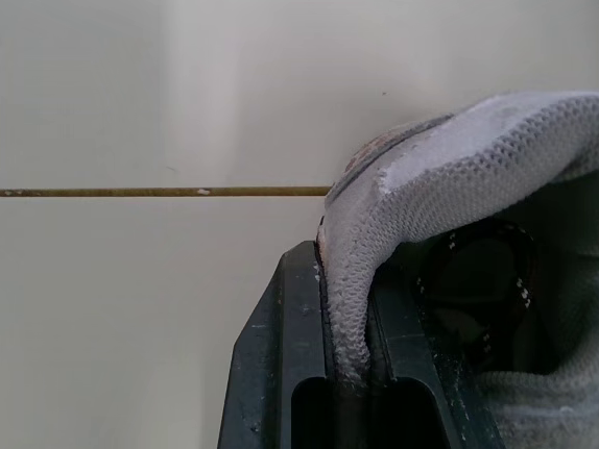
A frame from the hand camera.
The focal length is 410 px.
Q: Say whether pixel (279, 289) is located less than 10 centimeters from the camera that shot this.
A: yes
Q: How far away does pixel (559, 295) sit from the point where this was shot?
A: 7.6 centimeters
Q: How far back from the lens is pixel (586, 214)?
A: 7.0 centimeters
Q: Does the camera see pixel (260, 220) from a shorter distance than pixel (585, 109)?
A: no
